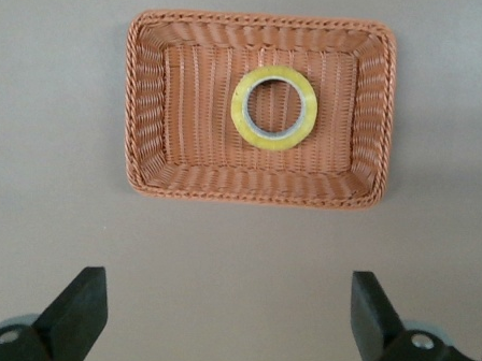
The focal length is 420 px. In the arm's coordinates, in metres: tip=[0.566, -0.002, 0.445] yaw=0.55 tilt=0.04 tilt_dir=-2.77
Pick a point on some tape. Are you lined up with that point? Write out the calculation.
Tape: at (266, 140)
Spot straight below the gripper: (260, 154)
Offset right in the picture ≈ 0.009 m
Offset up in the picture ≈ 0.024 m
Picture right, in the arm's axes = (cos(yaw), sin(yaw)) = (cos(0.55), sin(0.55)) = (0.853, 0.523)
Picture up, in the arm's axes = (-sin(yaw), cos(yaw)) = (-0.523, 0.853)
Move = offset right × picture right + offset up × picture up = 0.009 × (0.853, 0.523) + 0.024 × (-0.523, 0.853) = (-0.005, 0.025) m
New position = tip + move = (0.566, -0.002) + (-0.005, 0.025) = (0.561, 0.023) m
Distance to move = √((-0.005)² + 0.025²) = 0.025 m
Lined up (within 0.02 m)? 0.025 ≥ 0.02, so no
